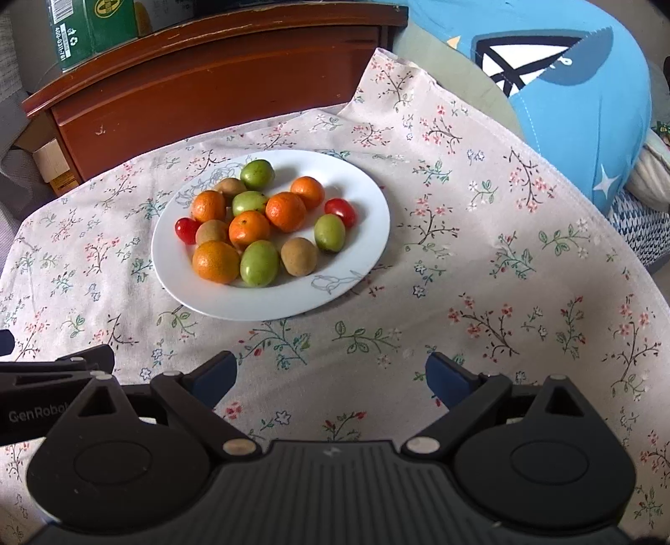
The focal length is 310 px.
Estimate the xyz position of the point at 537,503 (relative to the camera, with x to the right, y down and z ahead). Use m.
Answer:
(0.035, 0.038, 0.034)

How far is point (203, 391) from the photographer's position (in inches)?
3.82

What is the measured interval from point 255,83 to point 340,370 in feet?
1.112

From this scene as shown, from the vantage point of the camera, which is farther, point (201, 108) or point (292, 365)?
point (201, 108)

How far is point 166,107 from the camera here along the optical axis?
300mm

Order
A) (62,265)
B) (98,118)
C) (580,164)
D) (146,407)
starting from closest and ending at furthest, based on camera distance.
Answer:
(146,407)
(580,164)
(62,265)
(98,118)

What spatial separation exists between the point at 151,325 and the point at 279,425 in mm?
125

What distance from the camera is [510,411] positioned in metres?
0.076

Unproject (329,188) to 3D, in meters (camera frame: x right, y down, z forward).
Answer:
(-0.001, -0.089, 0.287)

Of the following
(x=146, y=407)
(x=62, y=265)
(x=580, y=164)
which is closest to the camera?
(x=146, y=407)

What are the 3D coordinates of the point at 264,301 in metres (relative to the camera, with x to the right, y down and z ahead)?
(-0.045, 0.013, 0.207)

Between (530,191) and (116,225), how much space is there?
39.7 cm

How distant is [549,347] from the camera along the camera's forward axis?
0.623ft

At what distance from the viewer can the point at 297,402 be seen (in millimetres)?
178

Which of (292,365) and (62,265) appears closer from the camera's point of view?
(292,365)

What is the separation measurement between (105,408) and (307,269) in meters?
0.165

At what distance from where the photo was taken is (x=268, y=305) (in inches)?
8.05

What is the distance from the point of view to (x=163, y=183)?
311 millimetres

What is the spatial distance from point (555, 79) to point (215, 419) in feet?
0.882

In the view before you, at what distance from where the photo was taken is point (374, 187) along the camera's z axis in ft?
0.897

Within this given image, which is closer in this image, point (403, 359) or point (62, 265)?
point (403, 359)

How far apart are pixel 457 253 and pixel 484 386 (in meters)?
0.183

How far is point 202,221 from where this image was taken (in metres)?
0.238
